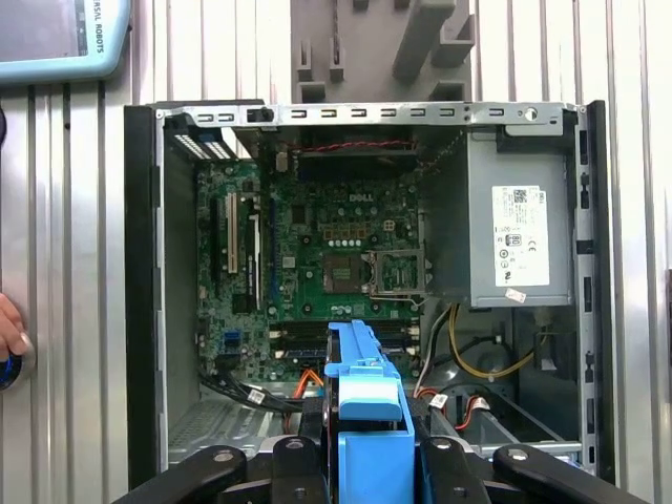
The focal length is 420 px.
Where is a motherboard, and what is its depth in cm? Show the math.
Location: (299, 254)
Edge pixels: (197, 271), (424, 270)
Size in pixels = sqrt((424 - 197)**2 + (271 - 270)**2) = 227 px
Actual size ~ 24.6 cm
Depth = focal length * actual size / size in pixels = 420 * 24.6 / 227 = 45.5 cm
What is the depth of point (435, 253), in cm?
42.8
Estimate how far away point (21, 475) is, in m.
0.469
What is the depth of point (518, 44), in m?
0.488
